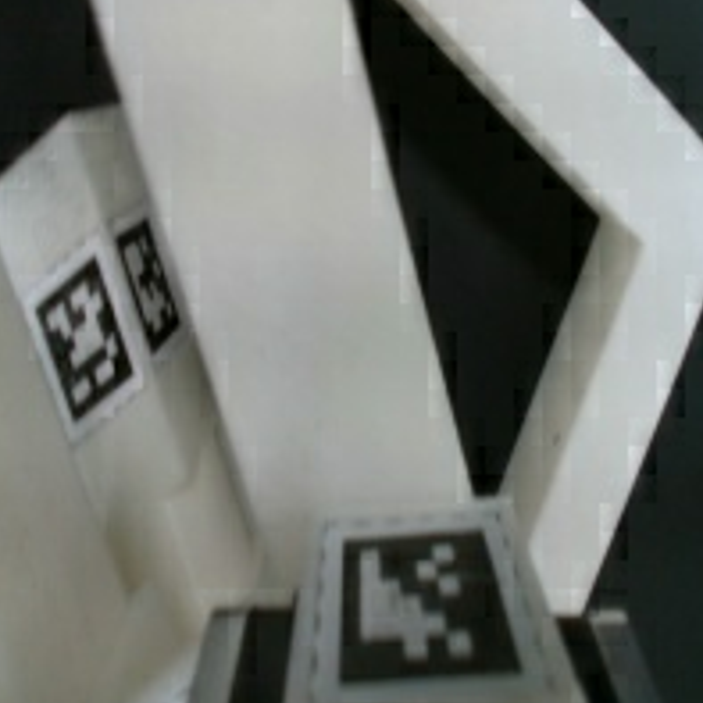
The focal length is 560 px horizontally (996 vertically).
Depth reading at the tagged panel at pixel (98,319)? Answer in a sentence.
The depth of the tagged panel at pixel (98,319) is 133 mm.
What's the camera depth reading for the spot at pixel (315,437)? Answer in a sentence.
From the lens, the spot at pixel (315,437) is about 94 mm away.
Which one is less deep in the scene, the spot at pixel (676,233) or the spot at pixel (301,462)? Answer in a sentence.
Comparing the spot at pixel (676,233) and the spot at pixel (301,462), the smaller distance from the camera belongs to the spot at pixel (301,462).
